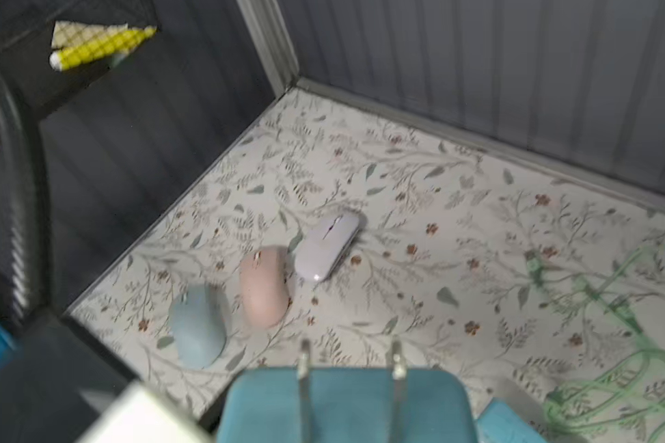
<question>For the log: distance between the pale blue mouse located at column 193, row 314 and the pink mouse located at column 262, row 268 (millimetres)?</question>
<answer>Around 100mm.</answer>
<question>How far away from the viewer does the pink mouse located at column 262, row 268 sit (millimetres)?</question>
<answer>Around 599mm.</answer>
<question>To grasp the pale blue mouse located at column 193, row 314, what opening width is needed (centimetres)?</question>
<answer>Around 6.3cm.</answer>
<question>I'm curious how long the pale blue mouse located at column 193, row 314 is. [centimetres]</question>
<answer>Around 10.0cm.</answer>
